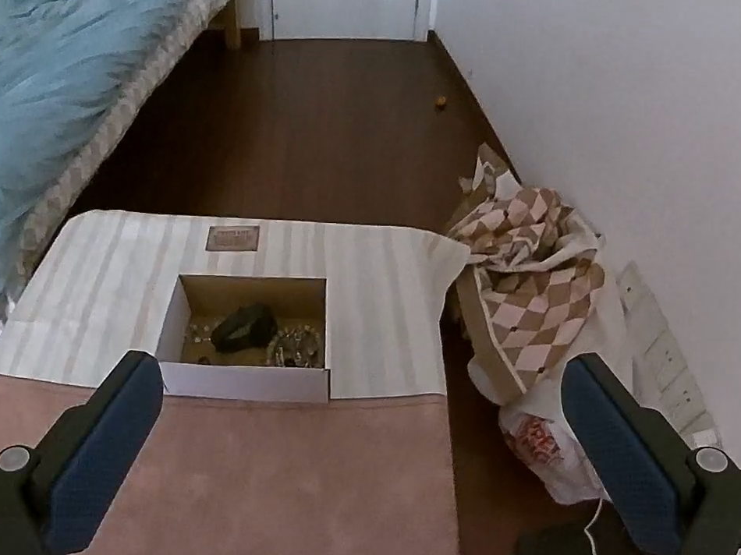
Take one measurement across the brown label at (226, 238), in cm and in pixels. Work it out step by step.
Real span ≈ 7.6 cm
Edge pixels: (207, 238), (259, 238)
Span in the image = 259 − 207 = 52 px
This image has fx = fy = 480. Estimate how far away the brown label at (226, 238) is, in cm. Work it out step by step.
Depth = focal length × real span ÷ span in the image = 480 × 7.6 ÷ 52 = 70.2 cm
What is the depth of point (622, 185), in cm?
89.1
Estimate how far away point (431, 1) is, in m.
2.424
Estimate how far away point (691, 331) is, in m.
0.659
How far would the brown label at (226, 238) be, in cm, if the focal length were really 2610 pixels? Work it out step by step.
Depth = focal length × real span ÷ span in the image = 2610 × 7.6 ÷ 52 = 381.5 cm
